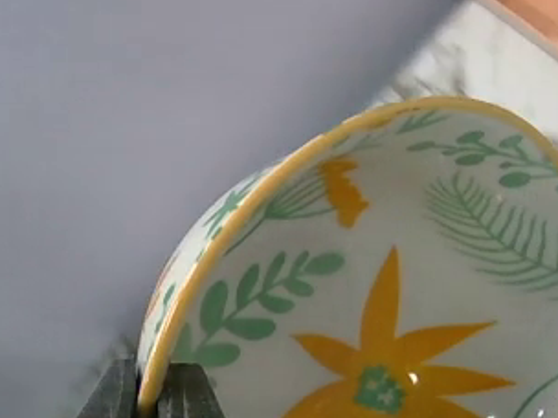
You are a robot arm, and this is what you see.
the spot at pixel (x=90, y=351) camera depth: 27.0 in
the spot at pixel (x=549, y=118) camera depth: 18.2 in
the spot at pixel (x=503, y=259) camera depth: 7.6 in
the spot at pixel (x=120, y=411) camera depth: 4.2 in
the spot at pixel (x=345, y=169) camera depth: 6.8 in
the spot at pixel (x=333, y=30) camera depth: 22.3 in
